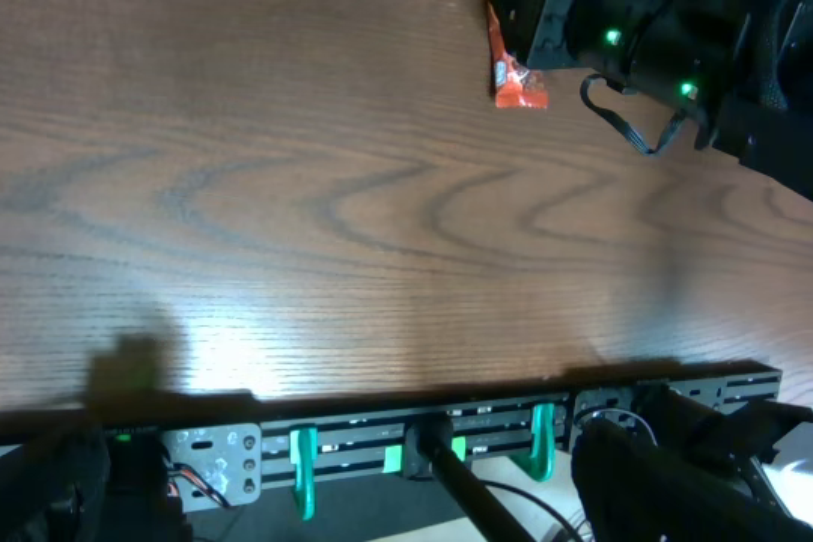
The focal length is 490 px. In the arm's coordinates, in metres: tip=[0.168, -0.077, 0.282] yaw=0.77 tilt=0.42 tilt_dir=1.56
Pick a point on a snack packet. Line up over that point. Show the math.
Snack packet: pixel (518, 82)
Going straight down, the gripper lands at: (219, 255)
Gap right in the image ≈ 0.244 m
Gap up in the image ≈ 0.142 m
Image right, in the arm's axes = (cos(yaw), sin(yaw)) = (cos(0.77), sin(0.77)) = (0.718, 0.696)
Image up, in the arm's axes = (-sin(yaw), cos(yaw)) = (-0.696, 0.718)
Move = gap right × image right + gap up × image up = 0.244 × (0.718, 0.696) + 0.142 × (-0.696, 0.718) = (0.076, 0.272) m
New position = tip + move = (0.168, -0.077) + (0.076, 0.272) = (0.244, 0.195) m
Length of the move = √(0.076² + 0.272²) = 0.282 m
Lined up before moving (within 0.02 m)? 0.282 ≥ 0.02, so no
